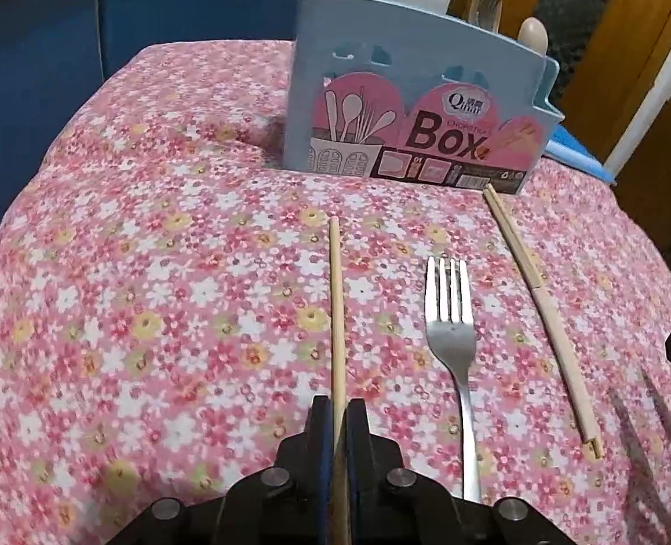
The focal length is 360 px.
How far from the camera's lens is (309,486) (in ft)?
0.237

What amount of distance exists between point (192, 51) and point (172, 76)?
99 millimetres

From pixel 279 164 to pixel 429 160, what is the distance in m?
0.101

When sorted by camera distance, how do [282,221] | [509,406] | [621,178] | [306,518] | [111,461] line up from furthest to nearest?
[621,178] → [282,221] → [509,406] → [111,461] → [306,518]

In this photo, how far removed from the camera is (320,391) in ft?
0.414

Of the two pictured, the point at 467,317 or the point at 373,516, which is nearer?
the point at 373,516

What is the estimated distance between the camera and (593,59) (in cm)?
92.8

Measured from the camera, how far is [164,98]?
26.0 cm

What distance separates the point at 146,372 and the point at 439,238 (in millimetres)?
159

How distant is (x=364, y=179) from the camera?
0.711 ft

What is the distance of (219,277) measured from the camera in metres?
0.151

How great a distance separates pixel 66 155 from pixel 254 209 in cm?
17.7

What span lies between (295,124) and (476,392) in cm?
17.2

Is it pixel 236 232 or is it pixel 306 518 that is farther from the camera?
pixel 236 232

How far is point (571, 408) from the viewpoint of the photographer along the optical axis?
13.8 centimetres

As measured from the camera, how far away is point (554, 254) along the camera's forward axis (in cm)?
21.1

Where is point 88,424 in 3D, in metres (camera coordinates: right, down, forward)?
(-0.093, 0.053, 0.100)

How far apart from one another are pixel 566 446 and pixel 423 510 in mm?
110

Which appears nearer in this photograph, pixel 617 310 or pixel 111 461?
pixel 111 461

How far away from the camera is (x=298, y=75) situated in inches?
6.94

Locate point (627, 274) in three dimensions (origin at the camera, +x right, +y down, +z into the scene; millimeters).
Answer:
(236, -7, 218)

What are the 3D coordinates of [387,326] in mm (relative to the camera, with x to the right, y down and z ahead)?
(22, 23, 149)

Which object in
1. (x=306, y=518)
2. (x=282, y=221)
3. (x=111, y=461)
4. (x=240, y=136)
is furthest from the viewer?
(x=240, y=136)
